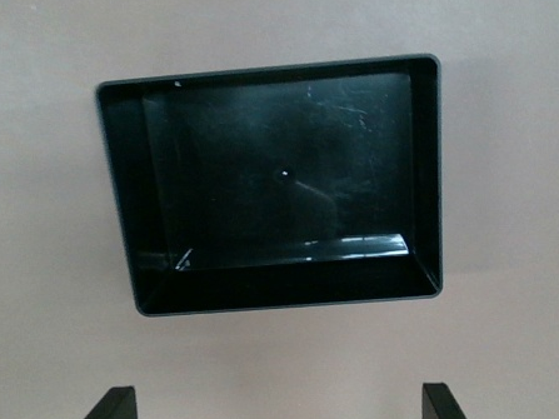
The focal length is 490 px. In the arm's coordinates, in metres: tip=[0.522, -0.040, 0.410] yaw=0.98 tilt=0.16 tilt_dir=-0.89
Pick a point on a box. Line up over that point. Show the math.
Box: at (284, 289)
Where the gripper would land: (316, 171)
Error right in the picture: about -0.033 m
Error up in the picture: about -0.116 m
Picture right, in the arm's axes = (cos(yaw), sin(yaw)) = (cos(0.98), sin(0.98)) = (0.557, 0.830)
Picture up, in the arm's axes = (-sin(yaw), cos(yaw)) = (-0.830, 0.557)
Move = error right * picture right + error up * picture up = -0.033 * (0.557, 0.830) + (-0.116) * (-0.830, 0.557) = (0.078, -0.092) m
Target = tip + move = (0.522, -0.040) + (0.078, -0.092) = (0.600, -0.132) m
Length of the move = sqrt(0.078^2 + (-0.092)^2) = 0.121 m
Lined up before the move (within 0.02 m)? 0.121 >= 0.02, so no
